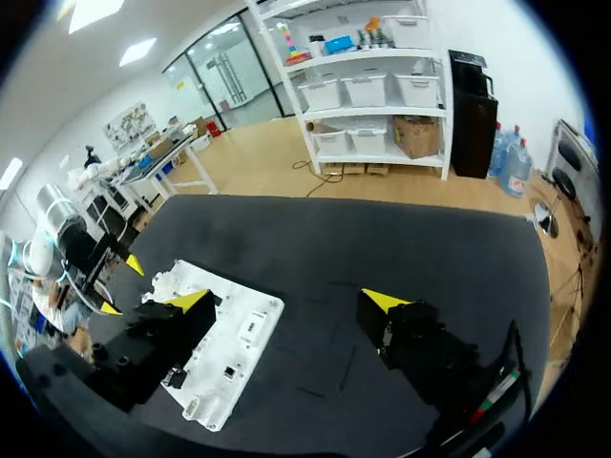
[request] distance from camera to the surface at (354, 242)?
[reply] The surface at (354, 242) sits about 0.32 m away.
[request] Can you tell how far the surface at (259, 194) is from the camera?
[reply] Its depth is about 1.76 m.
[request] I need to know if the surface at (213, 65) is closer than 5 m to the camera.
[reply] yes
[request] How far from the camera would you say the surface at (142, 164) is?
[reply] 1.58 m, roughly.
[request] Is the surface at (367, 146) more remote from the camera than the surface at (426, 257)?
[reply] yes
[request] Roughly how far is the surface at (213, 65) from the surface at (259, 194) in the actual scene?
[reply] Around 2.74 m.
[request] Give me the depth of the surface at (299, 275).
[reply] Depth: 0.31 m.
